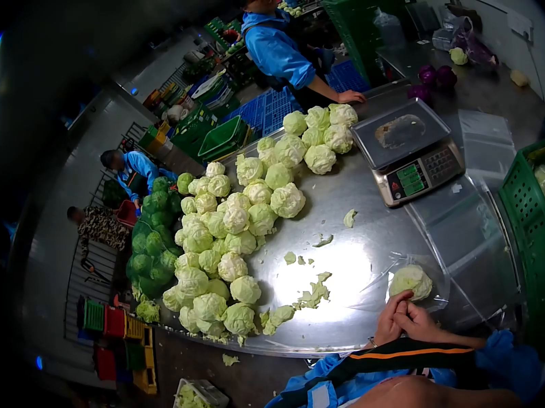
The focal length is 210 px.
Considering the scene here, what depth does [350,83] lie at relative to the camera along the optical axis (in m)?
2.335

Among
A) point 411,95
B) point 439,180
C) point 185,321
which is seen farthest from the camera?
point 185,321

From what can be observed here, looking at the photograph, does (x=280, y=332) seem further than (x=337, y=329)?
Yes

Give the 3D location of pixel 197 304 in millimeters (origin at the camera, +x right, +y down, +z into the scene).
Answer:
(-293, 390, 708)

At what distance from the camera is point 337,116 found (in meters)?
0.850

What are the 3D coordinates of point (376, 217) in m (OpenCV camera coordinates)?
(0.363, 0.049, 0.669)

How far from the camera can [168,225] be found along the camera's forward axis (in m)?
1.511

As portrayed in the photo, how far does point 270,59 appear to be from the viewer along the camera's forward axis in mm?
848

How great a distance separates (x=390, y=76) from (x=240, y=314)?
1.902 meters

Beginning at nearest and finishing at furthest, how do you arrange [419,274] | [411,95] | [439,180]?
[419,274], [439,180], [411,95]

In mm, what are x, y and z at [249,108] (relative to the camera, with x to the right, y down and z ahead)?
(-455, -1861, 3763)

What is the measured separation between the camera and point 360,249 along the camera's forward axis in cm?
65.7

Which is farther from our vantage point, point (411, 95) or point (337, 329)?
point (411, 95)

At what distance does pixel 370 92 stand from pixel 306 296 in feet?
3.403

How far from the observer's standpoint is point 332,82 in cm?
252.4

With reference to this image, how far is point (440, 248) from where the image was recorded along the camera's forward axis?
19.13 inches

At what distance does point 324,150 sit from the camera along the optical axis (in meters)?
0.801

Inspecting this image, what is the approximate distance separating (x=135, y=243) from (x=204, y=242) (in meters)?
0.716

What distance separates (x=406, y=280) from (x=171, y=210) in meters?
1.537

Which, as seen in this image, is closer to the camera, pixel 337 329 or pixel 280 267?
pixel 337 329

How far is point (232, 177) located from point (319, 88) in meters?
0.739

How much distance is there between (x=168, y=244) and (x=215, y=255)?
531mm

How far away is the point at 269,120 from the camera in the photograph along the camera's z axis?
9.541ft
